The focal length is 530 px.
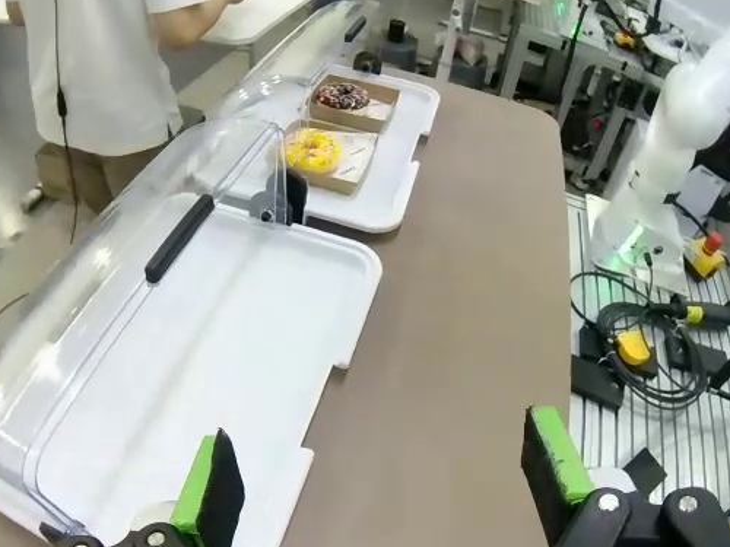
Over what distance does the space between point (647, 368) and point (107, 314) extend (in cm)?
80.1

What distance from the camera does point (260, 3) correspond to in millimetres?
1291

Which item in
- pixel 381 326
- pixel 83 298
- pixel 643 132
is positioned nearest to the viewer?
pixel 83 298

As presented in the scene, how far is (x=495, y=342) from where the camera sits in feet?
2.018

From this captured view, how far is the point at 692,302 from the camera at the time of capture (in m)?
0.872

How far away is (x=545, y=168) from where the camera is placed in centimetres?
90.2

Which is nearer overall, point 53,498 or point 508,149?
point 53,498

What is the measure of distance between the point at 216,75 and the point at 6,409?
2560 millimetres

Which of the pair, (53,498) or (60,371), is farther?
(53,498)

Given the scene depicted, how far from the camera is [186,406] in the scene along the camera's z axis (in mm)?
489

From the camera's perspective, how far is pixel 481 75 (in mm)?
2394

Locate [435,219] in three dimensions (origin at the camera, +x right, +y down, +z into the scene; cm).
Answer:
(10.2, -7.7, 75.1)

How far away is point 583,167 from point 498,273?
1996 millimetres

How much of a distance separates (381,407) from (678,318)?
0.663m

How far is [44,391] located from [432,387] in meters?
0.391

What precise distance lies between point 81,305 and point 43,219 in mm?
1796

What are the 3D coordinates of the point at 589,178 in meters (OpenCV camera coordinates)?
(1.093, -0.459, 2.394)

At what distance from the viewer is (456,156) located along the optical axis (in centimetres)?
87.3

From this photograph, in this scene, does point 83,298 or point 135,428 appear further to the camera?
point 135,428

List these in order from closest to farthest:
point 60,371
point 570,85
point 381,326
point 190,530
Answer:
1. point 190,530
2. point 60,371
3. point 381,326
4. point 570,85

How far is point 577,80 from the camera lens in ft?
7.174

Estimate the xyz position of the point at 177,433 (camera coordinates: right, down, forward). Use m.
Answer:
(-0.177, 0.154, 0.466)

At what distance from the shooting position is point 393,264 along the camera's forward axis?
0.674m
